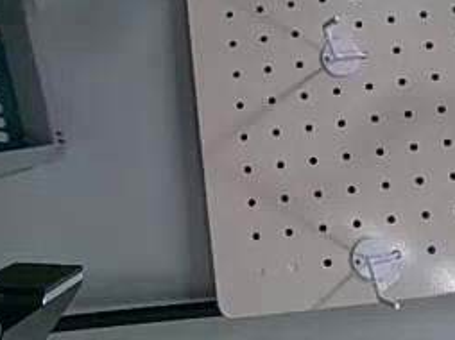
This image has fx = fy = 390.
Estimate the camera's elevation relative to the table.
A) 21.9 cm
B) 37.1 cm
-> B) 37.1 cm
